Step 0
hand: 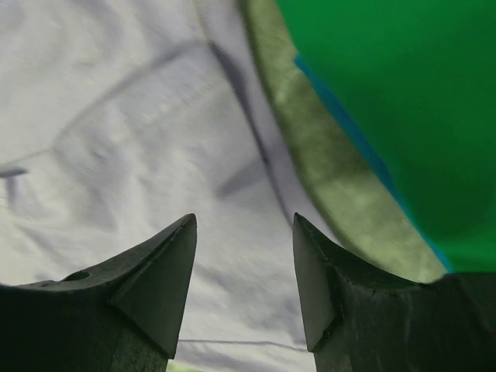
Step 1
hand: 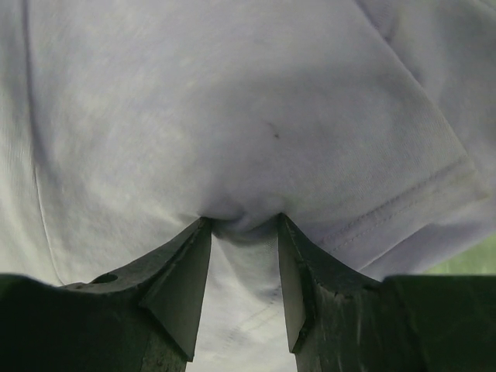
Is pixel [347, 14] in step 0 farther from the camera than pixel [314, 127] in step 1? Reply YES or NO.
NO.
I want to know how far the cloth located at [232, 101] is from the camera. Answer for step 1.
12.1 centimeters.
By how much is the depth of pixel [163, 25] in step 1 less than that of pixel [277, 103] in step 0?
4.3 centimeters.
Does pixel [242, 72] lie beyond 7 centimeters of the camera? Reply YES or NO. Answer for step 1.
YES.
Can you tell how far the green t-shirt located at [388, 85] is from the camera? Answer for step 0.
8.8 centimeters.
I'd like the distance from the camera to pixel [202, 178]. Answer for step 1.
13.3 centimeters.
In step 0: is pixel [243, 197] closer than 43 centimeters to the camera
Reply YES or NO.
YES.
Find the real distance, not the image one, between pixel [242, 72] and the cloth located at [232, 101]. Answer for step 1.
1.2 centimeters.
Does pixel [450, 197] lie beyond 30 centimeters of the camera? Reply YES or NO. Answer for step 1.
NO.
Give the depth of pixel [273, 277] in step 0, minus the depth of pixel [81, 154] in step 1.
6.7 centimeters.
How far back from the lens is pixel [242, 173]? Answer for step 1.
13.1 centimeters.
